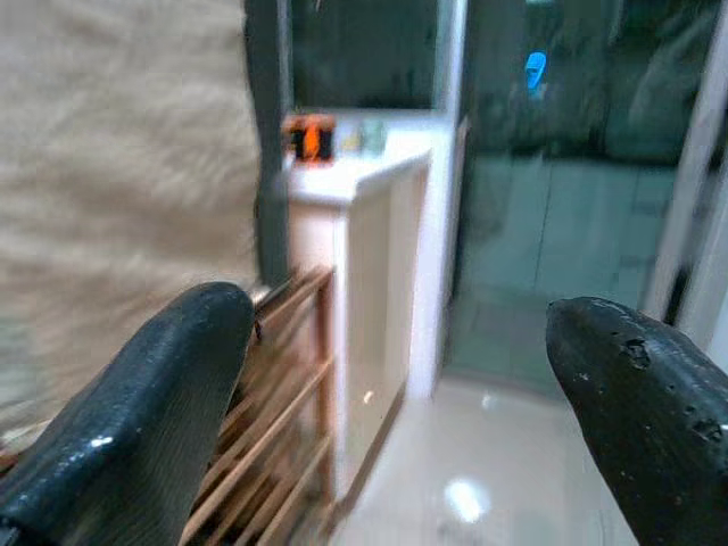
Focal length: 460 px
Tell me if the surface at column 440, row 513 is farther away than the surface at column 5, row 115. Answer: yes
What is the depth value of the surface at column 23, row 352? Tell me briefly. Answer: Its depth is about 337 millimeters.
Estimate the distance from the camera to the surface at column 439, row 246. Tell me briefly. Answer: Its depth is about 1213 millimeters.
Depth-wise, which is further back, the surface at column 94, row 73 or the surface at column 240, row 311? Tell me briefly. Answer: Looks like the surface at column 94, row 73.
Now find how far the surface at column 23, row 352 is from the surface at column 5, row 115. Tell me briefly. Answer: Estimated: 167 millimeters.
